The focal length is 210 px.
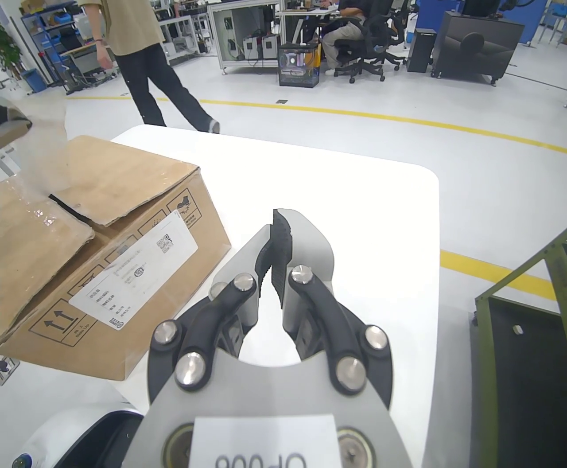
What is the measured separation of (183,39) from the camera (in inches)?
169.21

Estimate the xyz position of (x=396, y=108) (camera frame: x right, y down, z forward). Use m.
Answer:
(1.213, -1.175, 2.001)

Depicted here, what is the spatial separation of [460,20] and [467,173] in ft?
7.360

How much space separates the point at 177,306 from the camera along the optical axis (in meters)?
0.304

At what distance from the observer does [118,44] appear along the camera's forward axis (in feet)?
3.909

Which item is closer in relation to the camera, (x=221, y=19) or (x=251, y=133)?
(x=251, y=133)

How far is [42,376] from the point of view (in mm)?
803

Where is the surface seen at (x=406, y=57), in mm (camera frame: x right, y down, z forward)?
(1977, -2516, 2905)

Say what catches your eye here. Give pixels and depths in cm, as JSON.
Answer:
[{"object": "box", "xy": [111, 249], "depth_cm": 19.6}, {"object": "white label", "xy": [132, 274], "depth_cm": 22.4}]

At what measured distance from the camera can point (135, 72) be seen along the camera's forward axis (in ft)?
4.367

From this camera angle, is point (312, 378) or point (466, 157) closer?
point (312, 378)

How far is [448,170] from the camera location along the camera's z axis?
4.478 ft

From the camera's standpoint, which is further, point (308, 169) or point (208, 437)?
point (308, 169)

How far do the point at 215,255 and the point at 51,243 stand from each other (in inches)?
7.58

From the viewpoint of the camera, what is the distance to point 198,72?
3.565 meters

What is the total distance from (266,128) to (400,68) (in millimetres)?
2493

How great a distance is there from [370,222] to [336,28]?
11.133 ft

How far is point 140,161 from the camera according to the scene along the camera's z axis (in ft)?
0.907
